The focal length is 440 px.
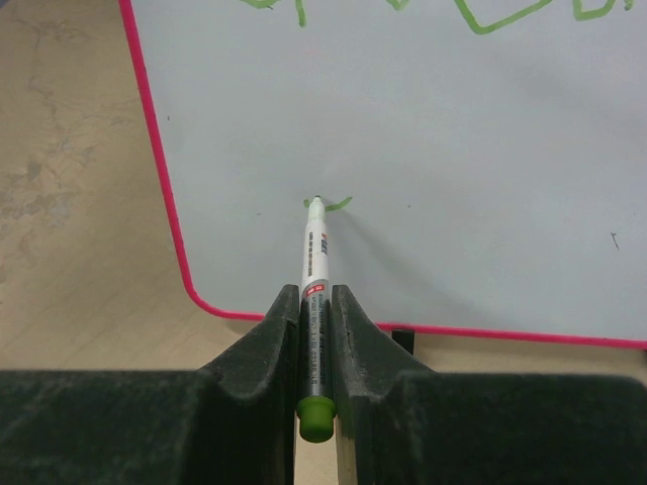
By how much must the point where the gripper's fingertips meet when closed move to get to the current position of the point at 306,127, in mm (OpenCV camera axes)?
(-6, -72, 61)

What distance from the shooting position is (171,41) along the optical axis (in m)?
0.20

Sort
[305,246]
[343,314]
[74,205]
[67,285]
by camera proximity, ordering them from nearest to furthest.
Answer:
[343,314]
[305,246]
[67,285]
[74,205]

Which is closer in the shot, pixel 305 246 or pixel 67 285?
pixel 305 246

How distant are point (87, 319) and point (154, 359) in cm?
6.3

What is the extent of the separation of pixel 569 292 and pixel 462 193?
85 millimetres

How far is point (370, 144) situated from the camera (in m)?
0.21

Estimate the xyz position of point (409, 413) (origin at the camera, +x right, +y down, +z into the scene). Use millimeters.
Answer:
(7, 14, 36)

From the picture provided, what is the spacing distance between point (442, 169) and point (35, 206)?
0.33m

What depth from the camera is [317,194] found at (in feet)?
0.74

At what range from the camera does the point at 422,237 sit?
231 mm

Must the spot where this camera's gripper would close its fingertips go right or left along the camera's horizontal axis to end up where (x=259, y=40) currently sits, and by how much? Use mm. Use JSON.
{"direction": "left", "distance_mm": 26}

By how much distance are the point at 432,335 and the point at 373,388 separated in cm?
22.9

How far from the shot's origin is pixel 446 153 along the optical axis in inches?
8.12

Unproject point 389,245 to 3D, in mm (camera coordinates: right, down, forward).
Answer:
(35, 1, 236)

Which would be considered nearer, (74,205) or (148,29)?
(148,29)

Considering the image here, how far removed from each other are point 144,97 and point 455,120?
0.489ft

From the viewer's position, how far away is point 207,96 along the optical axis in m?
0.21

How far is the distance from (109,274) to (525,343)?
11.76 inches

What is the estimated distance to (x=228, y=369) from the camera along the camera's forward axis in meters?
0.08

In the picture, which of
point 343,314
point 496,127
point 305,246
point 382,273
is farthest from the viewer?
point 382,273

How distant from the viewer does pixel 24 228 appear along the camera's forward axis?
13.94 inches

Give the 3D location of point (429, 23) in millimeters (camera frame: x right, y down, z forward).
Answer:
(43, -90, 180)

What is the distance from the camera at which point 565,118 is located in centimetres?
19.0

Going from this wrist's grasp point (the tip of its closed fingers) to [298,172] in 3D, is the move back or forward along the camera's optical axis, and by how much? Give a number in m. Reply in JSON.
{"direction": "forward", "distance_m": 0.073}

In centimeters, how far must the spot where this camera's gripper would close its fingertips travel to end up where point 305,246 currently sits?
3.0

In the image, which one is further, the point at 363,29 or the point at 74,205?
the point at 74,205
